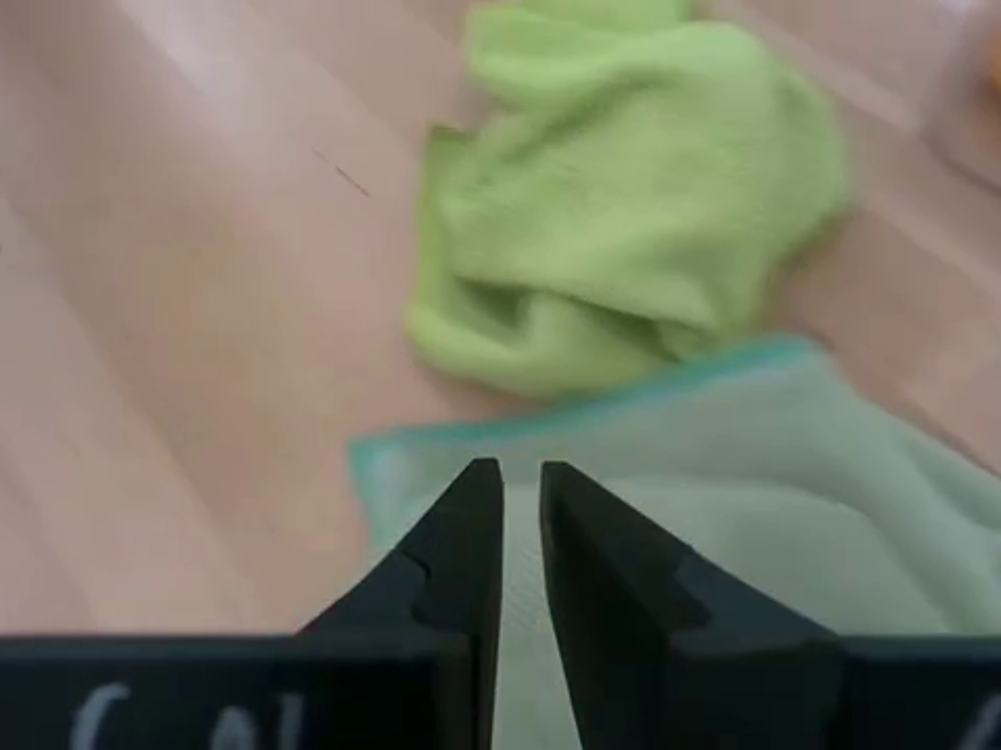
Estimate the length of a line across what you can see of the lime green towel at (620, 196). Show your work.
True size ≈ 14.2 cm
Edge pixels: (424, 177), (829, 218)
Size in the image = √((829 - 424)² + (218 - 177)²) = 407 px
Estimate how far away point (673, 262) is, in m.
0.193
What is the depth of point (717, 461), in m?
0.175
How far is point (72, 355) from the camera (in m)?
0.260
